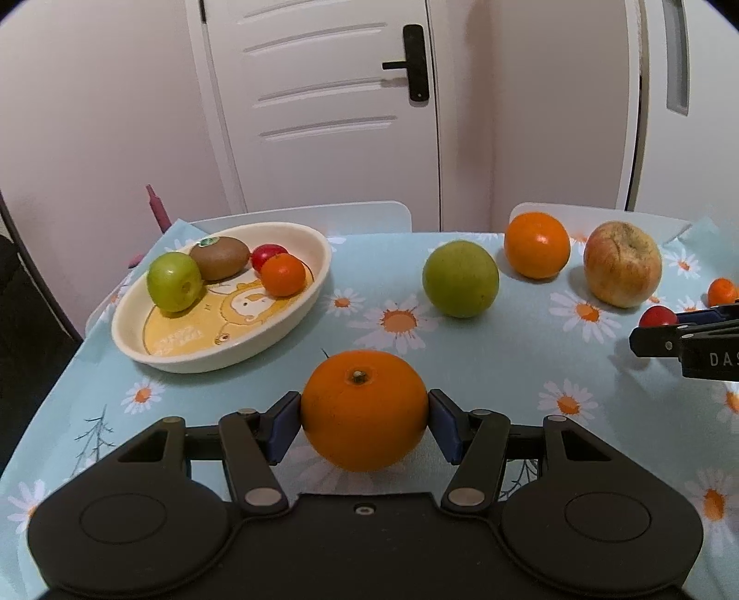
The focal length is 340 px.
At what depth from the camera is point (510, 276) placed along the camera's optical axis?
0.279 metres

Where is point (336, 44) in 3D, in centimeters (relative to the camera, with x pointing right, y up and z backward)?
(-9.8, 89.4, -85.5)

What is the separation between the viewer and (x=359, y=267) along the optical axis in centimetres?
31.3

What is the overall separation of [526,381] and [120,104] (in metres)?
1.071

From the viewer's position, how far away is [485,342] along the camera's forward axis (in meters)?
0.225

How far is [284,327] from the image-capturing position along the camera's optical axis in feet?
0.737

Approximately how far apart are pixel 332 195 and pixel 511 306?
1097mm

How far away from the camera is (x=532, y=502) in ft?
0.179

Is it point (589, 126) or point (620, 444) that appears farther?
point (589, 126)

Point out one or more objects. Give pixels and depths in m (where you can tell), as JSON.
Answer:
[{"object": "cream oval dish", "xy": [296, 309], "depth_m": 0.217}, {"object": "red tomato", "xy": [266, 253]}, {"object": "small mandarin", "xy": [283, 275], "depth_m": 0.265}, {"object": "green apple", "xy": [174, 282], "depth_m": 0.257}, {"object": "kiwi", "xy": [220, 257], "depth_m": 0.296}]

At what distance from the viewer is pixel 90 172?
0.579 meters

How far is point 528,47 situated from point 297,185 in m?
0.930

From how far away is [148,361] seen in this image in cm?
19.3

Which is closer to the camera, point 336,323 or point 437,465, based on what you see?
point 437,465

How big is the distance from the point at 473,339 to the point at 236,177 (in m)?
1.260

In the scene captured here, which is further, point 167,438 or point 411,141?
point 411,141

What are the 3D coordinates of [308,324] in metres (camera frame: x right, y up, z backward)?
(-0.043, -0.004, -0.259)

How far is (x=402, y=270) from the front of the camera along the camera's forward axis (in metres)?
0.302
